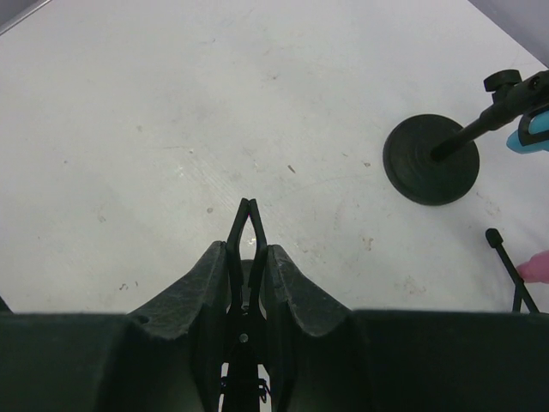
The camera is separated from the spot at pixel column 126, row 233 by 42.5 centimeters.
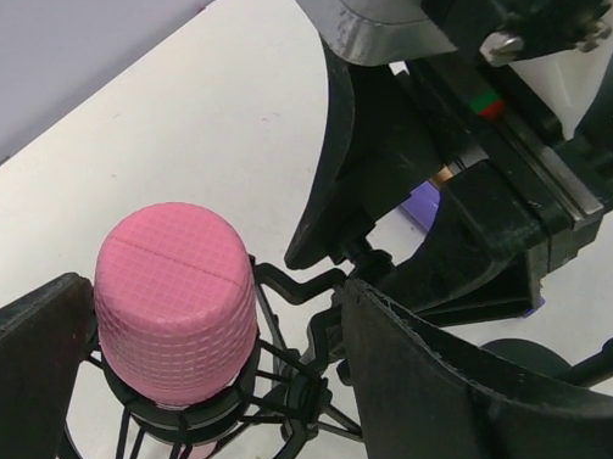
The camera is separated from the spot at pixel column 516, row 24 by 8.1 centimeters.
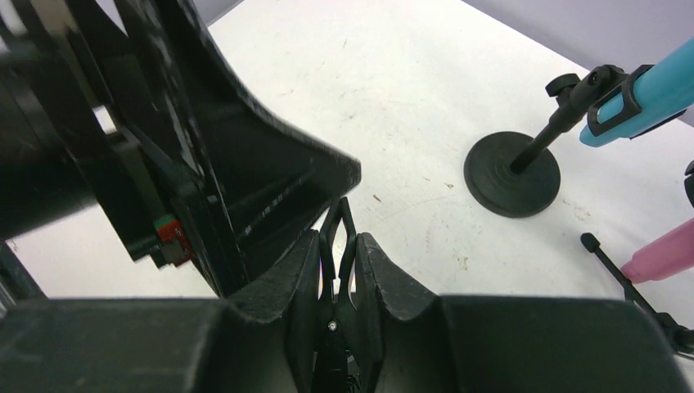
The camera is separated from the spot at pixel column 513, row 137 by 44.9 centimeters.
